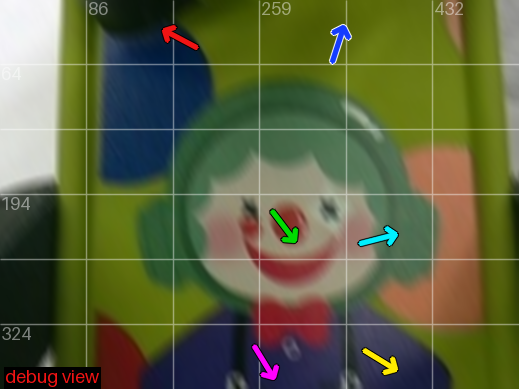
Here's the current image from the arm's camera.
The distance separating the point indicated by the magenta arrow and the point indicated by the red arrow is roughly 5.6 centimetres.
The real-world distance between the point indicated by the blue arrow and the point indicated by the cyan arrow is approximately 3.3 centimetres.
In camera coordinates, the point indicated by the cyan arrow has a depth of 8.7 centimetres.
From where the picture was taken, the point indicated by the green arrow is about 8.6 centimetres away.
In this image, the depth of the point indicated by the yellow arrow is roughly 8.6 centimetres.
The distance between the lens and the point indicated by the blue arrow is 8.9 centimetres.
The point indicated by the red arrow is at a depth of 8.7 centimetres.
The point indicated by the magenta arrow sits 8.4 centimetres from the camera.
